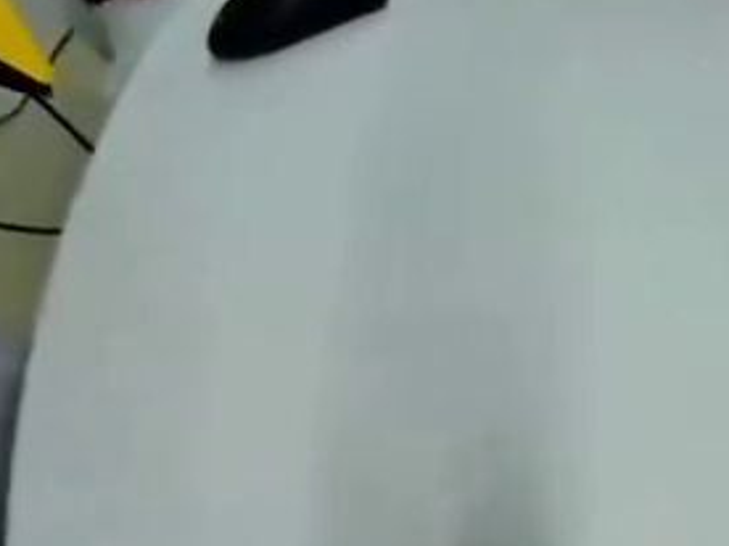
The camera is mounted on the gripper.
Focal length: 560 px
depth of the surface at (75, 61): 158 cm
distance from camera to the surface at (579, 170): 23 cm
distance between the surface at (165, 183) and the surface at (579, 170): 20 cm
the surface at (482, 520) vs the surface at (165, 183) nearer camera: the surface at (482, 520)
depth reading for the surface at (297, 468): 19 cm
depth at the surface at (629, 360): 19 cm
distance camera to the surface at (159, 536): 19 cm
